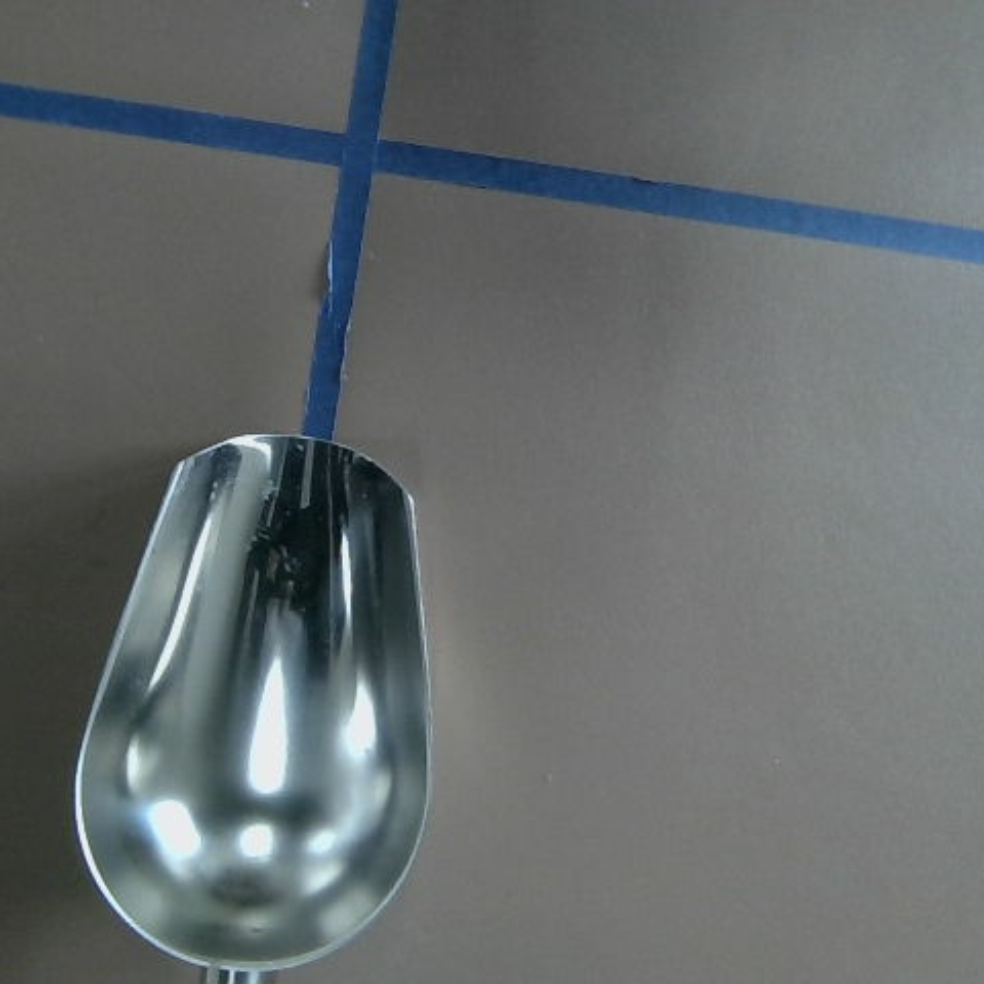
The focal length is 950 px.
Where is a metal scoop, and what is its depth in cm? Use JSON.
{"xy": [253, 767], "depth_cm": 27.6}
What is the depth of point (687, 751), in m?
0.308
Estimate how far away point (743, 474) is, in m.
0.303
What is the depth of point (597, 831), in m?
0.309
